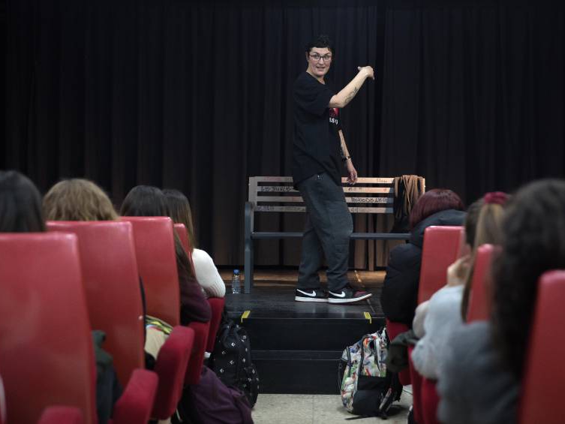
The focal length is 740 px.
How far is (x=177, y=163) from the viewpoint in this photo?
6752 millimetres

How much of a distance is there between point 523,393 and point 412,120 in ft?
19.0

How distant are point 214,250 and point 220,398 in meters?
3.99

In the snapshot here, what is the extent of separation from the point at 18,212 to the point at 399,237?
384cm

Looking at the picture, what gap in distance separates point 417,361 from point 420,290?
655 mm

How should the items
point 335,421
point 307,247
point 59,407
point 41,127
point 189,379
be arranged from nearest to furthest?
point 59,407 < point 189,379 < point 335,421 < point 307,247 < point 41,127

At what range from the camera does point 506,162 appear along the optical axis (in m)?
6.64

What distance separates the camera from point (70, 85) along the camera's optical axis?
22.2 ft

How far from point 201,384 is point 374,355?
0.80 metres

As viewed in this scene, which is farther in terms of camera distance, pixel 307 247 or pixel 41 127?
pixel 41 127

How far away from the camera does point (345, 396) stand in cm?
317

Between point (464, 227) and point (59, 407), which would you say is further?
point (464, 227)

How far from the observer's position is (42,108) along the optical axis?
6751 mm

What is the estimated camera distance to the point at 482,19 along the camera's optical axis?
6.60m

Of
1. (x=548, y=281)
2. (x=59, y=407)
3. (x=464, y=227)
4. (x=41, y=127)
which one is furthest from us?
(x=41, y=127)

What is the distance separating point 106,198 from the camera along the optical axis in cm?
208

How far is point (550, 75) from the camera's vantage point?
6614mm

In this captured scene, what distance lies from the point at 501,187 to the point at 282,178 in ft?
7.48

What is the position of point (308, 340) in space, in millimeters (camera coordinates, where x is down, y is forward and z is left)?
(660, 3804, -135)

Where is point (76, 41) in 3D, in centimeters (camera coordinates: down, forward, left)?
(-154, 673, 185)

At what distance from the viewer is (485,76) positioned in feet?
21.7

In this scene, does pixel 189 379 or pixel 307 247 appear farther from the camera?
pixel 307 247

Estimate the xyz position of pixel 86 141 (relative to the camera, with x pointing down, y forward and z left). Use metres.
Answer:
(-0.64, 6.74, 1.77)
